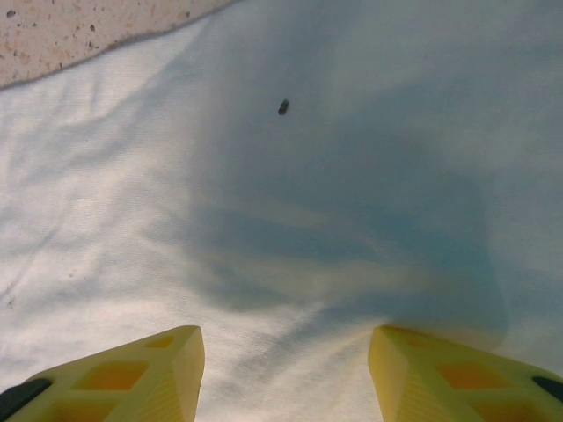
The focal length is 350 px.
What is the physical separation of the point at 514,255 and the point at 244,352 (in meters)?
0.08

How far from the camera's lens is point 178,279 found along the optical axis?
11.3 centimetres

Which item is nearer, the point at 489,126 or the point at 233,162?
the point at 489,126

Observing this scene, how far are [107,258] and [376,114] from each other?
10.2 cm

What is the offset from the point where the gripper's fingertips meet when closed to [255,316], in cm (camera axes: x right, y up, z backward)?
(-1.0, 0.3, -1.2)

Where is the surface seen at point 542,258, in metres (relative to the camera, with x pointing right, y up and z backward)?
(0.058, -0.010, -0.077)

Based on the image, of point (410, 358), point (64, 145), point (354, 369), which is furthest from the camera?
point (64, 145)

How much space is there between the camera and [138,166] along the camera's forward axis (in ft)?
0.36

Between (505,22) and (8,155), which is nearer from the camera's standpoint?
(505,22)

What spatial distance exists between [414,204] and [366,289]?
26 mm

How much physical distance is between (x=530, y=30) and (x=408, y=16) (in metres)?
0.03

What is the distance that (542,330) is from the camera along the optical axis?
0.08 m

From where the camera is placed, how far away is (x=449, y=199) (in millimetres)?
81

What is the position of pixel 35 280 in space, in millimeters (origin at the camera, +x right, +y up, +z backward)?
(-100, -27, -138)

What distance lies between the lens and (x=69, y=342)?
5.39 inches

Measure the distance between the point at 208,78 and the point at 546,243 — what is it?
0.09 m

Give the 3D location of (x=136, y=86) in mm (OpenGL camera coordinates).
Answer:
(-46, 40, -107)

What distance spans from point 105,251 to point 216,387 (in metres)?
0.06

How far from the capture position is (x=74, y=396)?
5.8cm

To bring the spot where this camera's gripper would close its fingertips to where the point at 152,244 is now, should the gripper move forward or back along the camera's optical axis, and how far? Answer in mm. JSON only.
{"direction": "forward", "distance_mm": 21}

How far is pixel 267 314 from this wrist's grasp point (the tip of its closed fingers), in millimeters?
13

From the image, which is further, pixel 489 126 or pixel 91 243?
pixel 91 243

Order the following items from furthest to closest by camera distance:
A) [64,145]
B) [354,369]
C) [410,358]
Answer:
[64,145] > [354,369] > [410,358]

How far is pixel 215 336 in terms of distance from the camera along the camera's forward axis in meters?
0.11

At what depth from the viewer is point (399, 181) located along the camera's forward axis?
0.278 ft

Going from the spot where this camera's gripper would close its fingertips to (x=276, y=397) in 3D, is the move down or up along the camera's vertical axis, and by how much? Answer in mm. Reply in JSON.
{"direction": "down", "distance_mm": 23}

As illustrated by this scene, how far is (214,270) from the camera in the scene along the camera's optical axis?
10.8cm
